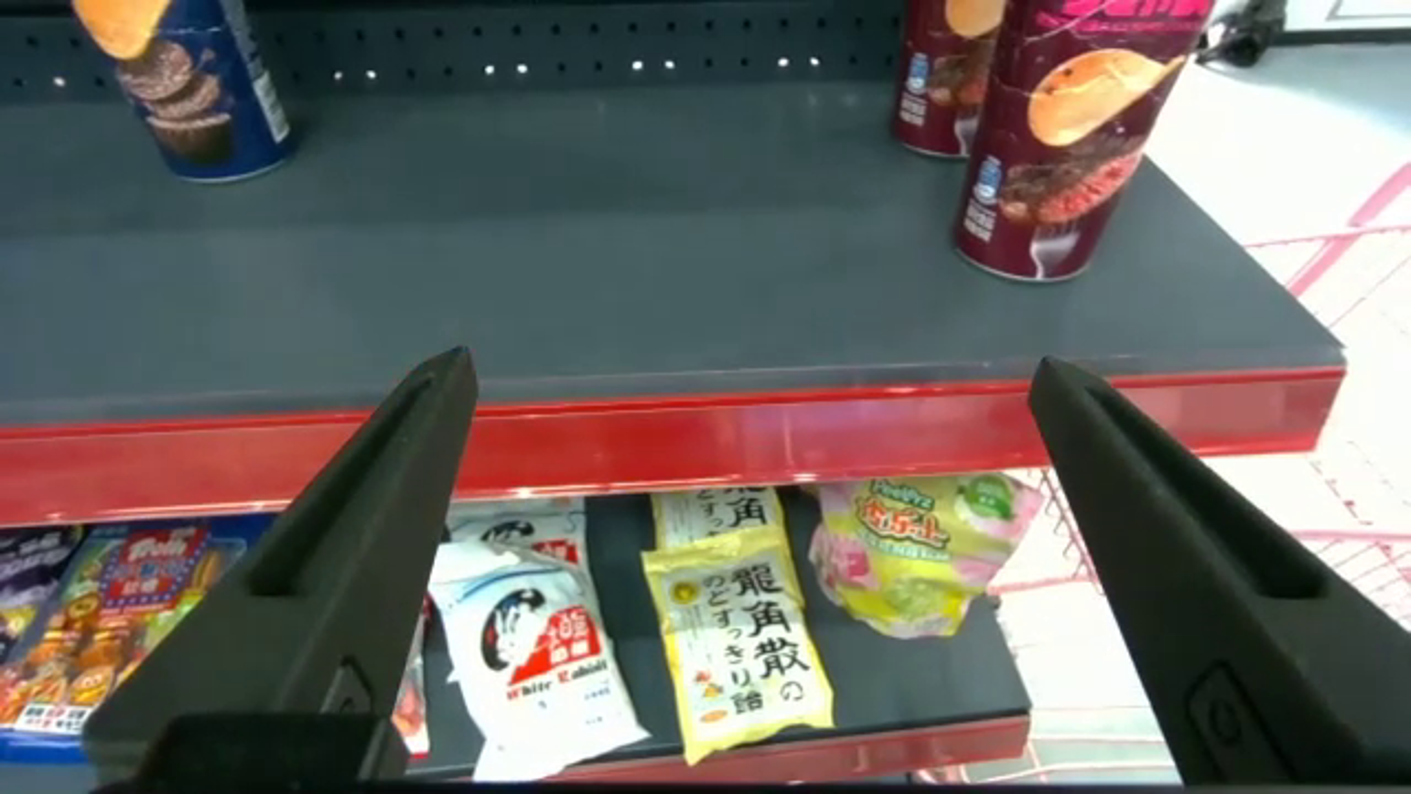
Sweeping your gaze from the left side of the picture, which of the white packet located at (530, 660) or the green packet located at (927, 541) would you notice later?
the green packet
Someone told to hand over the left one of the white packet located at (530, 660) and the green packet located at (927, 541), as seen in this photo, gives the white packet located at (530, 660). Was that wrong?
no
